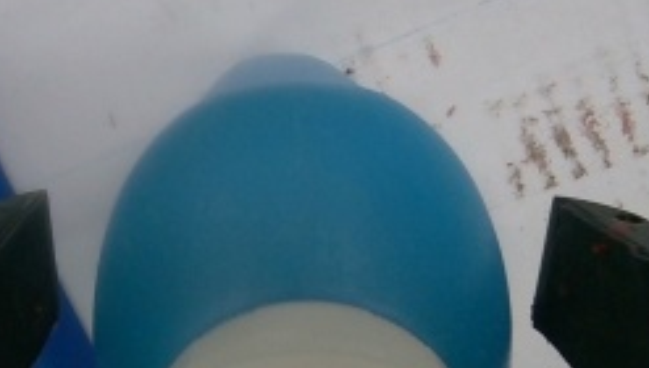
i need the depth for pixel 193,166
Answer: About 6.4 centimeters.
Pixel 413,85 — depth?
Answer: 22.4 centimeters.
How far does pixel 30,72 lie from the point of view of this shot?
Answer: Roughly 20.6 centimeters from the viewpoint.
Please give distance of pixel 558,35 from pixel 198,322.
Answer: approx 20.6 centimeters
